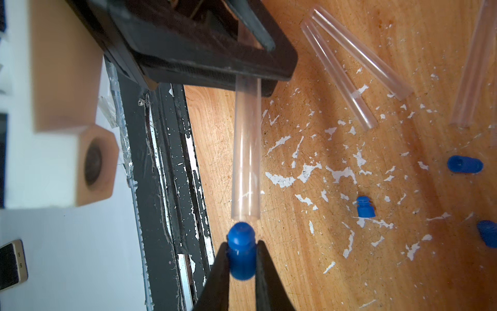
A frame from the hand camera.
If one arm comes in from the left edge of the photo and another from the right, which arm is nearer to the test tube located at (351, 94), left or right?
right
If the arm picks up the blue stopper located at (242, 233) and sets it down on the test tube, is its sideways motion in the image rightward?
yes
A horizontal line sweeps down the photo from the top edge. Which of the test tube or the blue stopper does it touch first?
the test tube
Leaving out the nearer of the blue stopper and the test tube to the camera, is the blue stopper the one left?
no
